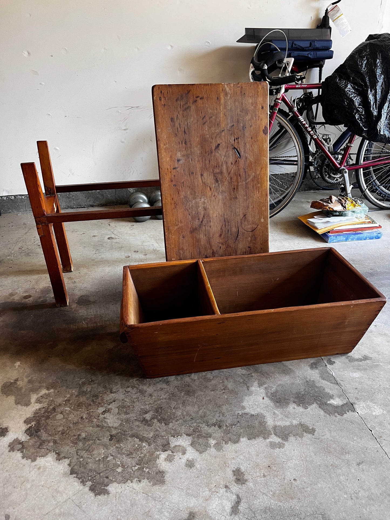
- Give me the direct distance from the wooden table leg frame at (57, 219) to the yellow book at (332, 225).
A) 1.49m
B) 2.99m
- A
- what's the real distance the spot at (254, 184) to the blue book at (352, 236)
A) 0.28m
B) 0.52m
C) 0.96m
D) 1.78m
- C
- what is distance between the spot at (290, 371) and the spot at (132, 159)
A) 1.95m
B) 1.28m
C) 4.53m
D) 2.97m
- A
- The spot at (254, 165) is how far from the camera?
A) 2.56m
B) 1.78m
- B
- How much deeper does the blue book at (352, 236) sit in the image than the spot at (290, 371)?
A) 0.91m
B) 1.63m
C) 0.51m
- A
- More than 2m between the camera and the yellow book at (332, 225)?
A) No
B) Yes
- B
- Say the depth of the wooden table leg frame at (57, 219).
A) 0.54m
B) 1.83m
C) 0.29m
D) 0.99m
- B
